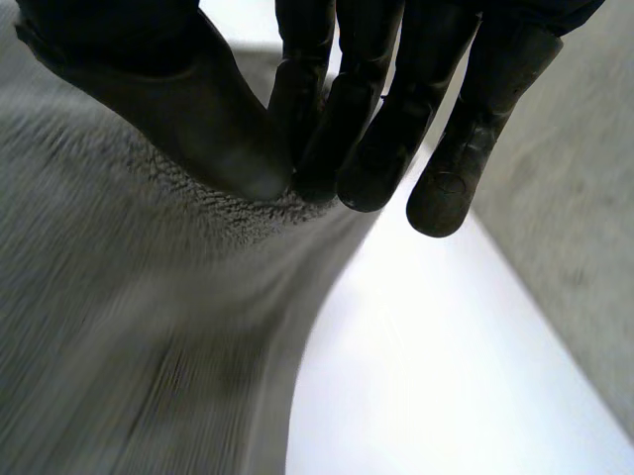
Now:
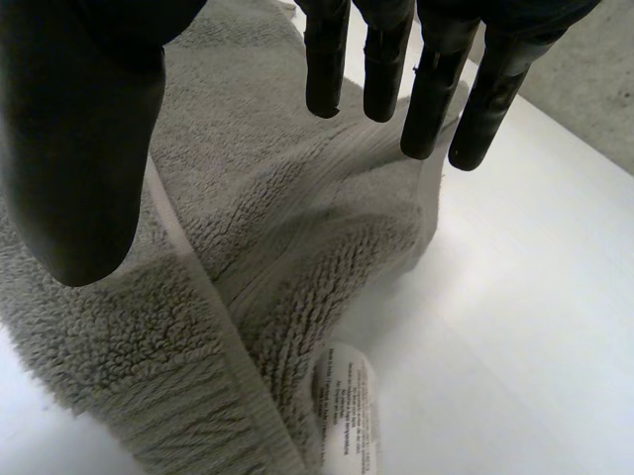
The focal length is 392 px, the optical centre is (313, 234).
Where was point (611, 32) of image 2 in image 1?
[582, 218]
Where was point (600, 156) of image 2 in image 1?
[545, 326]
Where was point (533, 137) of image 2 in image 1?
[492, 294]
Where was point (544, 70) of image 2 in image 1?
[517, 226]
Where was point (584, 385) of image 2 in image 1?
out of view
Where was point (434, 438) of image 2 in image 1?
out of view
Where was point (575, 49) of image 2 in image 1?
[548, 219]
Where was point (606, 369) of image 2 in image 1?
out of view
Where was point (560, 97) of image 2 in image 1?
[525, 255]
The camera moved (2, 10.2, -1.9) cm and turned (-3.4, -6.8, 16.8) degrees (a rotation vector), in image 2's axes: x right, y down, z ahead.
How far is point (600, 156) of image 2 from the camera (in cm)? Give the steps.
Match in image 1: (545, 326)
Lens distortion: small
Without the rotation = (545, 326) rotated by (3.4, 6.8, -16.8) degrees = (626, 226)
Disparity in y = 226 - 156 = 70 px
Pixels from centre = 226 - 234 = -8 px
Depth = (focal length × move down - pixels from centre × move ahead) / disparity = (392 × 10.2 - (-8) × (-1.9)) / 70 = (3998.4 - 15.2) / 70 = 3983.2 / 70 = 56.9 cm
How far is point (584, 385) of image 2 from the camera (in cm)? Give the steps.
Match in image 1: out of view, so can't triangulate
Depth ≈ 22.1 cm
